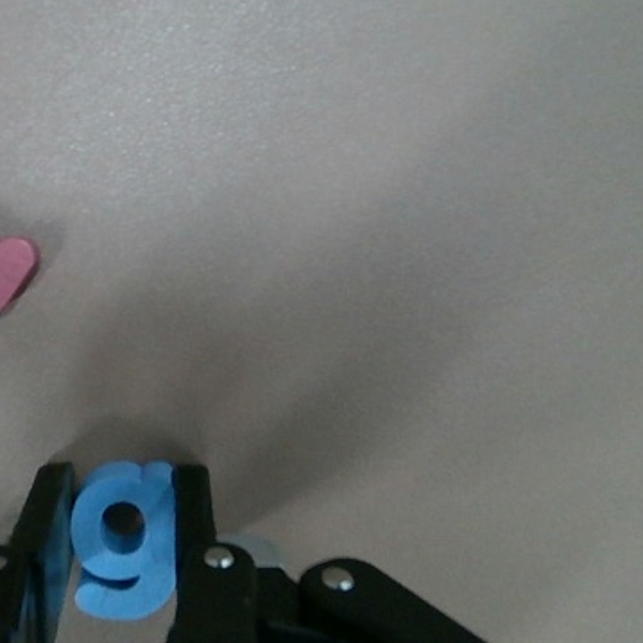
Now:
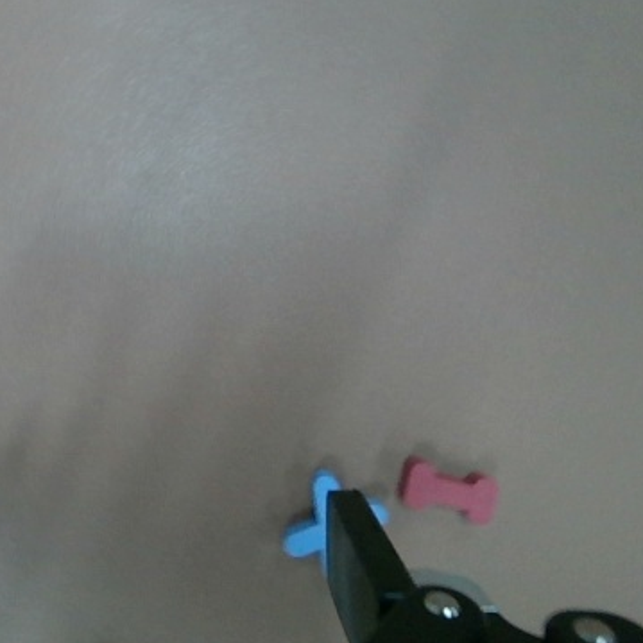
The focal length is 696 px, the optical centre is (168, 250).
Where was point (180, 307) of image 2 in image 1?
out of view
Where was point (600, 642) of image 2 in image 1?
on the gripper
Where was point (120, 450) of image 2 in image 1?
out of view
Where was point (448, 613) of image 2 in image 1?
on the gripper
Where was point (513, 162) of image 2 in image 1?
out of view
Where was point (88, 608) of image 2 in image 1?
out of view
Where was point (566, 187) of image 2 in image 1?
out of view
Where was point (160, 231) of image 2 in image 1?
out of view
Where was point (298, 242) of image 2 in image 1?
out of view
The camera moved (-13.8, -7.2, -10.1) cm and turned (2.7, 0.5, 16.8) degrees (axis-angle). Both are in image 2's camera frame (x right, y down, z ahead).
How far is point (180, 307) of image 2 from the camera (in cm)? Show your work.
In image 1: out of view, so can't triangulate
Estimated depth ≈ 24.8 cm
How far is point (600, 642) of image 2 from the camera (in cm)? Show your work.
In image 1: it moves with the camera, so can't triangulate
Estimated depth ≈ 9.2 cm
